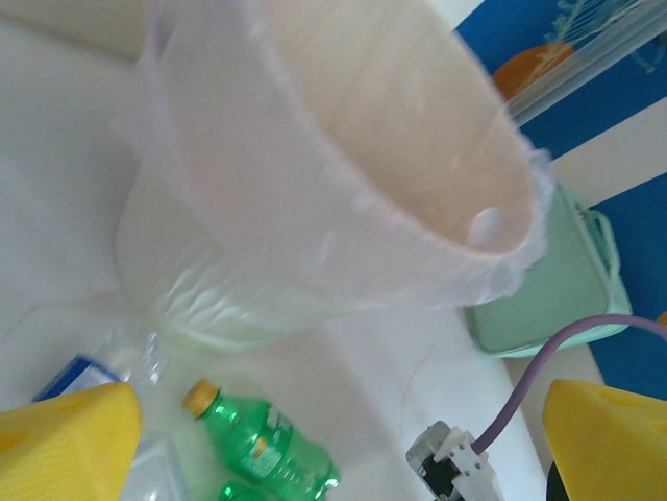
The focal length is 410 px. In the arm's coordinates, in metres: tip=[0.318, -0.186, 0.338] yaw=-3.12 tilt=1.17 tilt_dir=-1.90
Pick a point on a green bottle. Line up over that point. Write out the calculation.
Green bottle: pixel (261, 443)
Spot straight below the gripper: (69, 490)
Gap right in the image: about 0.124 m
Gap up in the image: about 0.036 m
Image right, in the arm's axes = (cos(yaw), sin(yaw)) = (cos(-3.12), sin(-3.12)) = (-1.000, -0.022)
Image up, in the arm's axes = (-sin(yaw), cos(yaw)) = (0.022, -1.000)
Move = gap right * image right + gap up * image up = 0.124 * (-1.000, -0.022) + 0.036 * (0.022, -1.000) = (-0.123, -0.039) m
New position = tip + move = (0.318, -0.186) + (-0.123, -0.039) = (0.195, -0.225) m
Length of the move = sqrt((-0.123)^2 + (-0.039)^2) = 0.129 m
Lined up already (within 0.02 m)? 0.129 >= 0.02, so no
